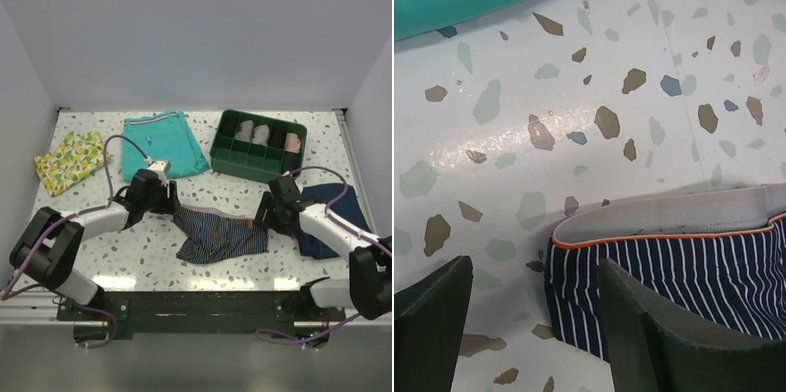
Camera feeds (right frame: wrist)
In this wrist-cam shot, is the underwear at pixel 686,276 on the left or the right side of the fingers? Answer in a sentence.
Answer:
With respect to the fingers, the underwear at pixel 686,276 is located on the right.
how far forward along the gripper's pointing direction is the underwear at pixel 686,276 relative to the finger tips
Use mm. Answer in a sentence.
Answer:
The underwear at pixel 686,276 lies ahead of the gripper tips, along the gripper axis, by 16 millimetres.
